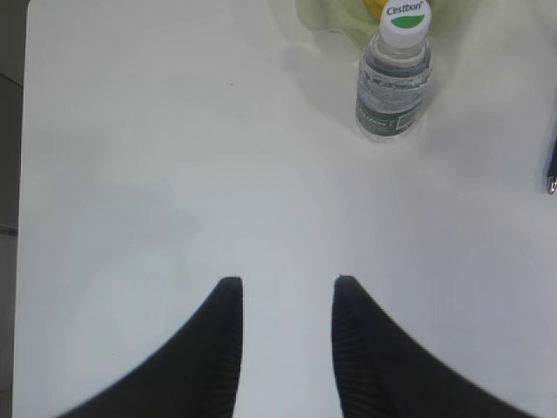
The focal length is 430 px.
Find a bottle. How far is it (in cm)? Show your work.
Pixel: (395, 63)
Edge pixels: (358, 69), (430, 72)
Span in pixels = √((430 - 358)² + (72 - 69)²) = 72 px
Actual span ≈ 5.4 cm
Distance = focal length × actual span / span in pixels = 430 × 5.4 / 72 = 32.2 cm
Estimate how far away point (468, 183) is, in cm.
42.1
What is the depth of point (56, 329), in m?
0.458
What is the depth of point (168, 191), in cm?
47.3
